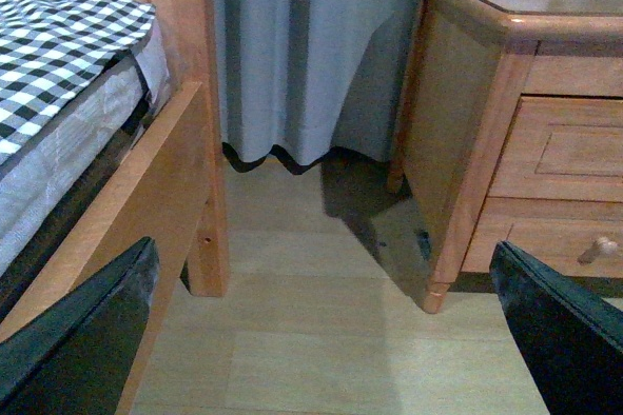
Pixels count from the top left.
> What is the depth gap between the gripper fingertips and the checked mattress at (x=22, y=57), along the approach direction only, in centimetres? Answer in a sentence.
Only counting the approach direction, the checked mattress at (x=22, y=57) is forward of the fingertip plane by 21 centimetres.
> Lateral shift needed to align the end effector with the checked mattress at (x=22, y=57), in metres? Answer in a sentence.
With respect to the gripper tips, the lateral displacement of the checked mattress at (x=22, y=57) is 0.19 metres to the left.
